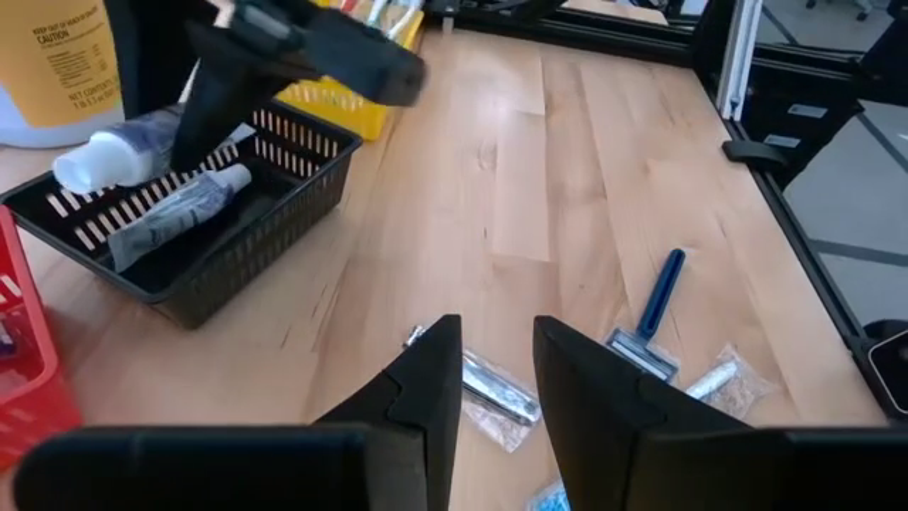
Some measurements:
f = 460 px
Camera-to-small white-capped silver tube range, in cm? 17.0 centimetres
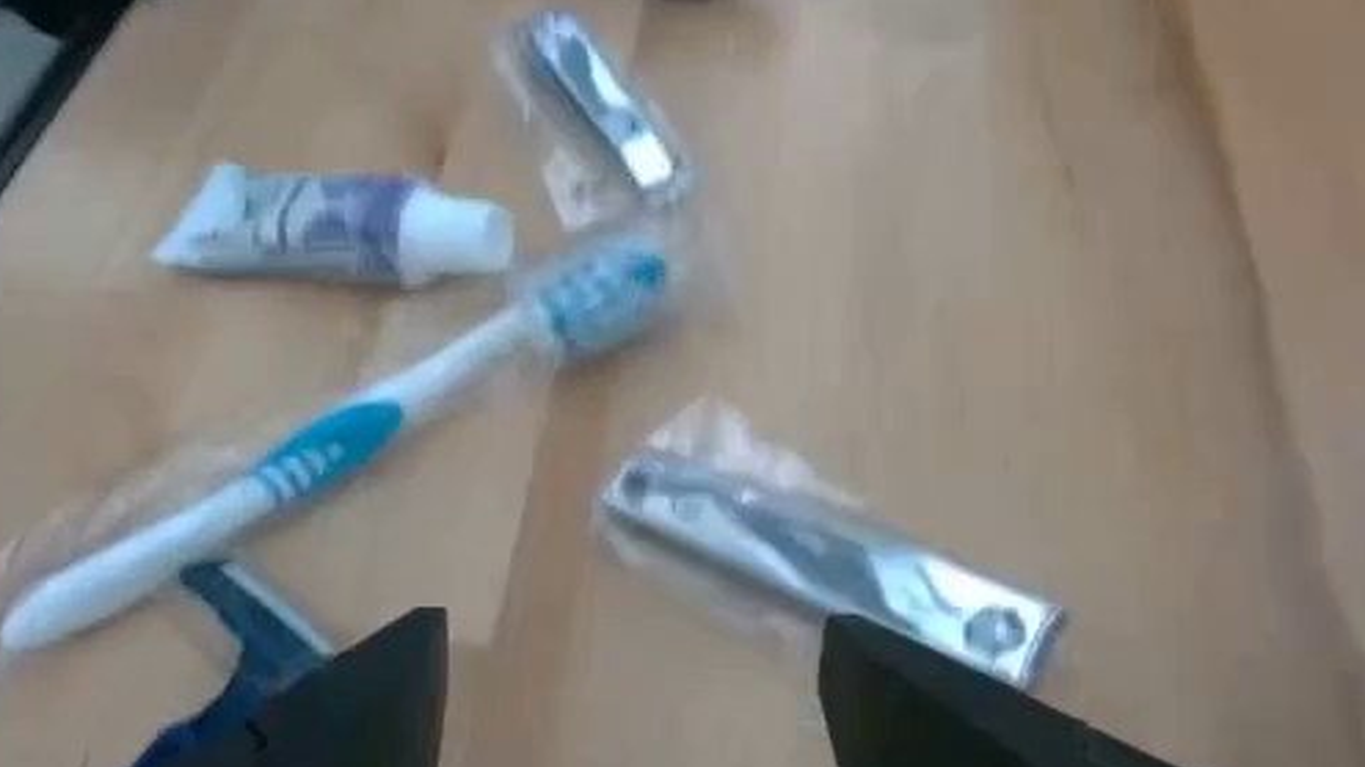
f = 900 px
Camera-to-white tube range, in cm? 21.0 centimetres
